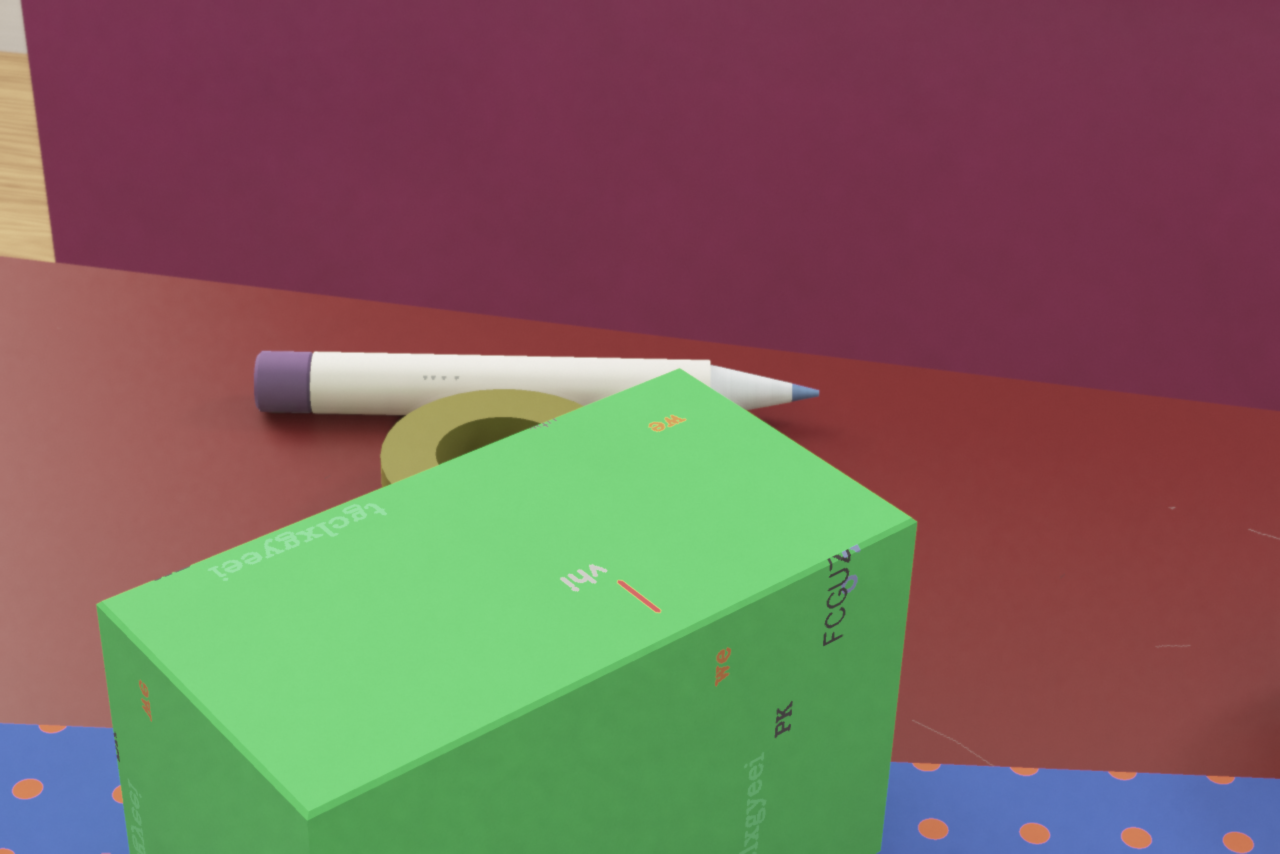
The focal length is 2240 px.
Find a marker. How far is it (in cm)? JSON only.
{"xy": [464, 374], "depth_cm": 57.8}
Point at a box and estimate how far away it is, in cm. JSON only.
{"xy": [533, 655], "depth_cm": 36.9}
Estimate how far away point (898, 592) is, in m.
0.41
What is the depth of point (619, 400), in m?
0.44
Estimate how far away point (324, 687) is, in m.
0.36
